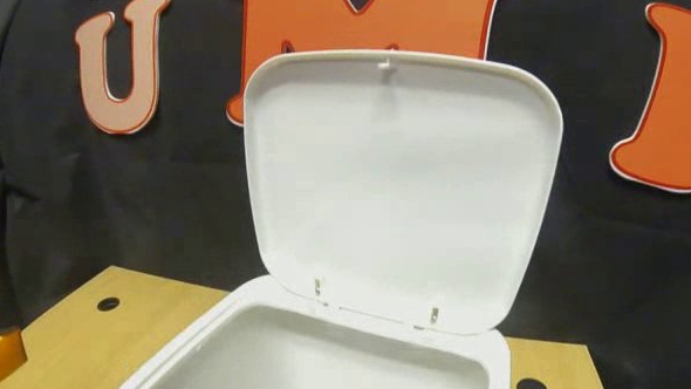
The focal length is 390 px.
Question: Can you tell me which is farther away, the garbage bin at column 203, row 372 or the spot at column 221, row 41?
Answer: spot at column 221, row 41

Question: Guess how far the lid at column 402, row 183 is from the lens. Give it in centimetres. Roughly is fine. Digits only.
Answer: 21

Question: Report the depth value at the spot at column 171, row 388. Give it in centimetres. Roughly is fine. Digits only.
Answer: 19

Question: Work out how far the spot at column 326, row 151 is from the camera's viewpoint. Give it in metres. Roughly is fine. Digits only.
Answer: 0.22

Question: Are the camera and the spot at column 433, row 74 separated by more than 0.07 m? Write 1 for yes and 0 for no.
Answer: 1

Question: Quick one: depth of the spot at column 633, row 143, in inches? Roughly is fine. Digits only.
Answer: 15

